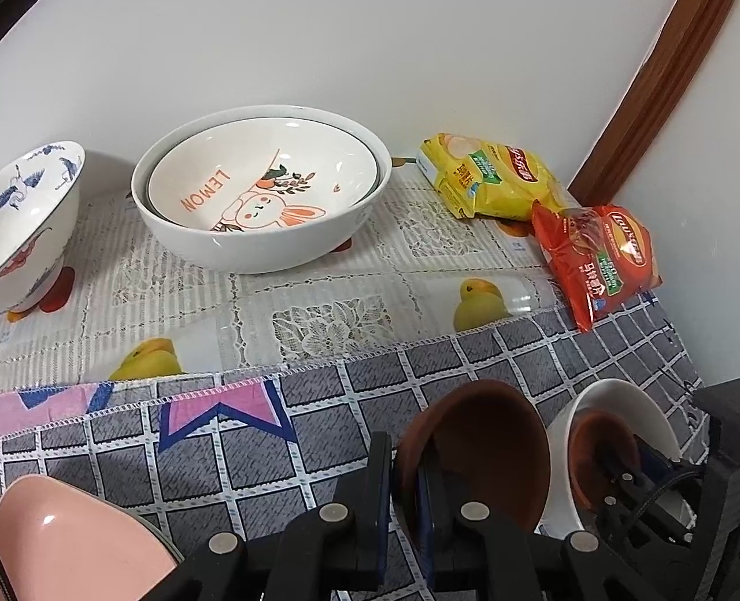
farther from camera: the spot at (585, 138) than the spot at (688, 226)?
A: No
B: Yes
B

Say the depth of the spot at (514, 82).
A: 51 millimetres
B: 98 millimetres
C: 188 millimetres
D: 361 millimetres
D

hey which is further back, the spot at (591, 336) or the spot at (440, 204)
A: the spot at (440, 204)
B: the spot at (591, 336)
A

